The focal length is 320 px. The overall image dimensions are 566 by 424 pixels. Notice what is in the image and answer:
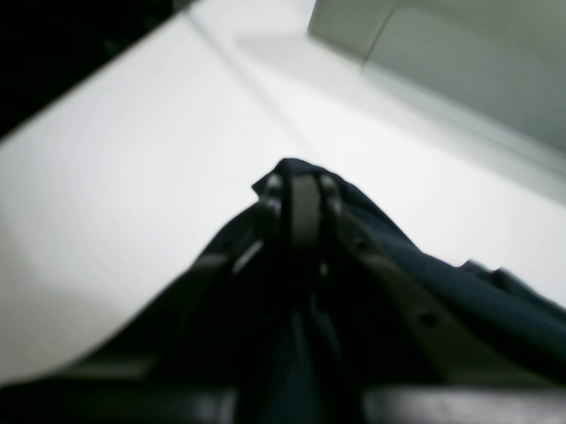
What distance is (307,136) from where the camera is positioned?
0.362m

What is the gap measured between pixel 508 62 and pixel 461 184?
197mm

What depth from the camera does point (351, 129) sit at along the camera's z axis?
15.29 inches

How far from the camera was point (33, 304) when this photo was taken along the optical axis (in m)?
0.211

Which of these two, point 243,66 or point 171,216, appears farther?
point 243,66

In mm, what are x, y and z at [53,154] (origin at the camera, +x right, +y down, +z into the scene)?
(-194, -49, 277)

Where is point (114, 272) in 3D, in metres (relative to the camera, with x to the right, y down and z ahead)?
(-0.121, 0.044, 0.234)

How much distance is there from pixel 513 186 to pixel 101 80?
0.513 m

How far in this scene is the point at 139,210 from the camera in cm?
26.5

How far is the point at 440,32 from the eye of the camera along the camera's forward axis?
429 millimetres

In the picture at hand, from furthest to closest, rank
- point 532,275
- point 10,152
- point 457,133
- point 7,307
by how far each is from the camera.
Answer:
1. point 457,133
2. point 532,275
3. point 10,152
4. point 7,307

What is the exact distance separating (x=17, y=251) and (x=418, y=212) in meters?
0.352

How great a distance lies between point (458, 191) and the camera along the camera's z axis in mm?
379

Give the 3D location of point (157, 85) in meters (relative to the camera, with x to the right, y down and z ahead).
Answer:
(-0.136, -0.138, 0.353)

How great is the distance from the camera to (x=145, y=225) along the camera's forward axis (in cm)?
25.9

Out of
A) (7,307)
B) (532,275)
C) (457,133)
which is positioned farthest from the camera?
(457,133)

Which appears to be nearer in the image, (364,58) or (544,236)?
(544,236)

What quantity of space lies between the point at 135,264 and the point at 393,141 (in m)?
0.320

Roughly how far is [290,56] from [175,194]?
0.923ft

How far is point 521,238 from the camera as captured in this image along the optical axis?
0.363 meters

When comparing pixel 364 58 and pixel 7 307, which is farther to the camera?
pixel 364 58

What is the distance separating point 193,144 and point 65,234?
134 millimetres

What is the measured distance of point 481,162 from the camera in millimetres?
427
